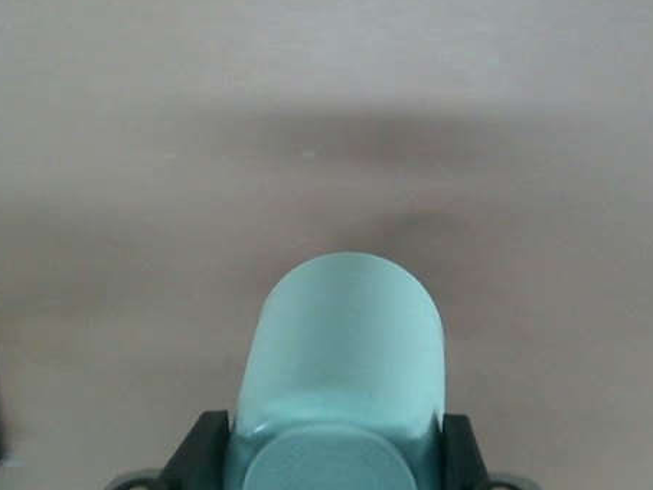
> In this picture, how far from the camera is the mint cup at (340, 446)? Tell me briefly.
It's 0.134 metres away.
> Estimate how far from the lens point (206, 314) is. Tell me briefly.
Roughly 0.394 metres from the viewpoint.
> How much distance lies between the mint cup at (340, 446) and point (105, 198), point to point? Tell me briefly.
They're about 0.294 metres apart.
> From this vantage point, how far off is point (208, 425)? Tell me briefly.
The depth is 0.148 metres.
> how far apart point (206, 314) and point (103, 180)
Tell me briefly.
roughly 0.111 metres
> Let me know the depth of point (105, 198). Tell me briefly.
About 0.376 metres from the camera.
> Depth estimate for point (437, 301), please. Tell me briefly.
0.374 metres or so.
